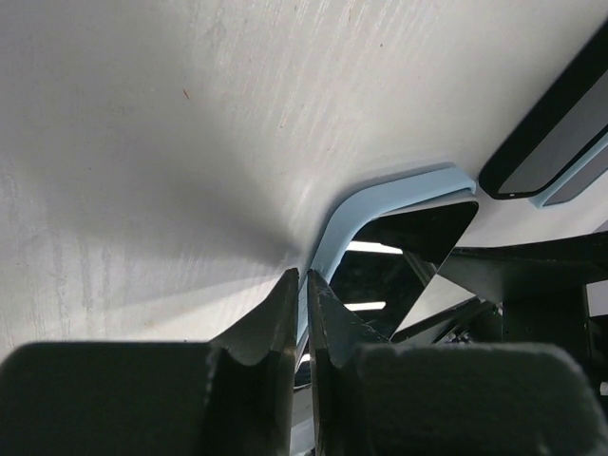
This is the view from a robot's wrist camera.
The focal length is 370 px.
<question>Looking at this photo, what's the depth of the dark slab seen at (x=551, y=133)?
Options: 6.5 inches | 3.3 inches | 1.7 inches | 0.9 inches</question>
<answer>6.5 inches</answer>
<question>What's the range from the camera to the spot at pixel (x=378, y=197)?
Options: 44.2 inches | 5.2 inches | 21.7 inches | 10.6 inches</question>
<answer>5.2 inches</answer>
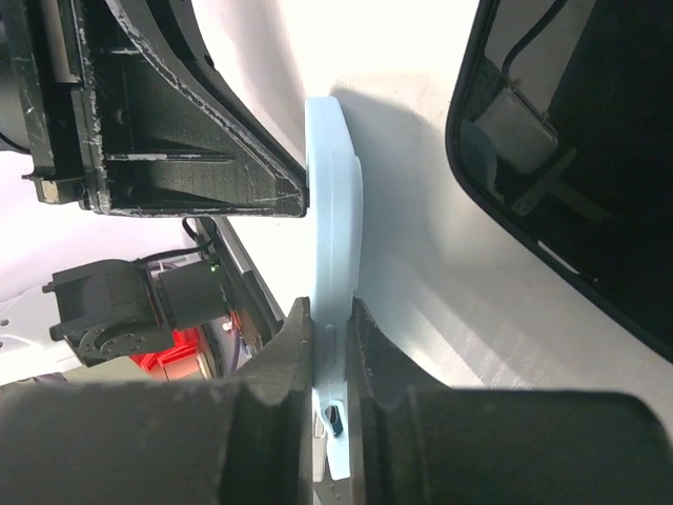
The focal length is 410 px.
<question>Looking at this photo, what's the depth of the spot at pixel (x=577, y=356)?
Options: 1.2 inches | 2.1 inches | 0.7 inches | 3.9 inches</question>
<answer>3.9 inches</answer>
<question>What's the range from the camera to the light blue phone case seen at (x=333, y=189)?
Options: 4.0 inches | 8.6 inches | 5.9 inches | 12.7 inches</question>
<answer>4.0 inches</answer>
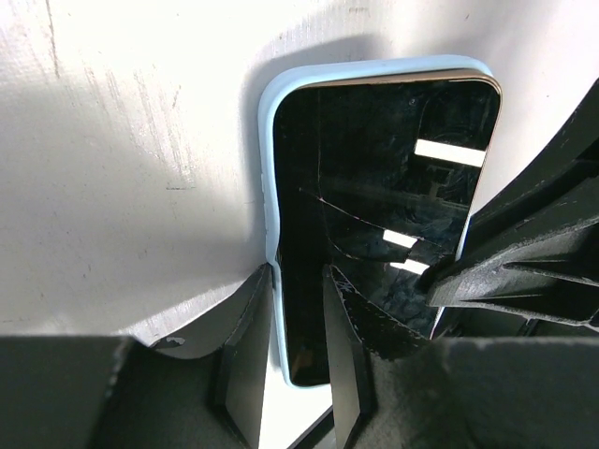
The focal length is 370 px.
<question>Looking at this photo, what's the depth of the spot at pixel (x=7, y=317)?
Options: 3.5 inches | 5.5 inches</question>
<answer>3.5 inches</answer>
<question>What's the range from the camera to the spot at pixel (x=177, y=64)?
Options: 1.7 inches | 5.3 inches | 2.5 inches | 3.6 inches</question>
<answer>3.6 inches</answer>
